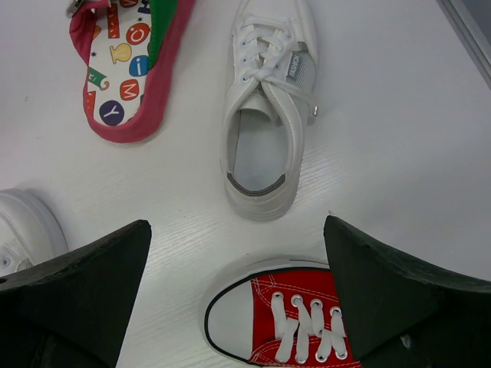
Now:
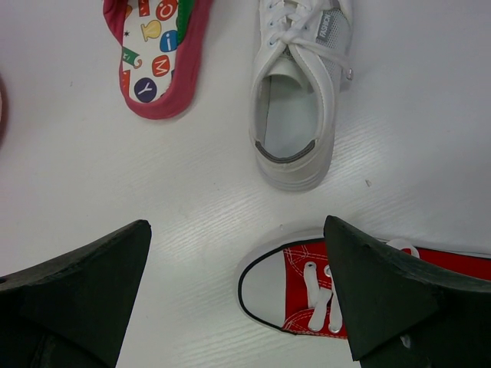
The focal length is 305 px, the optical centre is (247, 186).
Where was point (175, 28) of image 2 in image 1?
[146, 54]
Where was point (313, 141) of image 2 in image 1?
[283, 175]
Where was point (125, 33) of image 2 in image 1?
[92, 53]
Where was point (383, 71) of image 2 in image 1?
[344, 110]
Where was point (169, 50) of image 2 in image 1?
[138, 74]
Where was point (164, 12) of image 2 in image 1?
[135, 37]
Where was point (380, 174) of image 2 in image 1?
[341, 205]
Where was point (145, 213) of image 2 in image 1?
hidden
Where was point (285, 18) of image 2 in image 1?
[258, 56]
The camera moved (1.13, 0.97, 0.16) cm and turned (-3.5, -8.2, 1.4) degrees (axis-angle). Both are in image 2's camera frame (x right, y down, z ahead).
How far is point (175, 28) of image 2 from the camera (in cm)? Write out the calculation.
Match in image 1: (146, 54)
Lens distortion: small
Corrected for the turn = (146, 54) rotated by (3.5, 8.2, -1.4) degrees = (187, 39)
Disparity in x = 187 − 175 = 12 px
Pixels from centre = 187 − 247 = -60 px
Depth = (focal length × move right − pixels from centre × move ahead) ÷ disparity = (305 × 1.13 − (-60) × 0.16) ÷ 12 = (344.65 − (-9.6)) ÷ 12 = 354.25 ÷ 12 = 29.5 cm
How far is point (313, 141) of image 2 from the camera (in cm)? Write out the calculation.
Match in image 1: (283, 175)
Lens distortion: small
Corrected for the turn = (283, 175) rotated by (3.5, 8.2, -1.4) degrees = (328, 154)
Disparity in x = 328 − 313 = 15 px
Pixels from centre = 328 − 247 = 81 px
Depth = (focal length × move right − pixels from centre × move ahead) ÷ disparity = (305 × 1.13 − 81 × 0.16) ÷ 15 = (344.65 − 12.96) ÷ 15 = 331.69 ÷ 15 = 22.1 cm
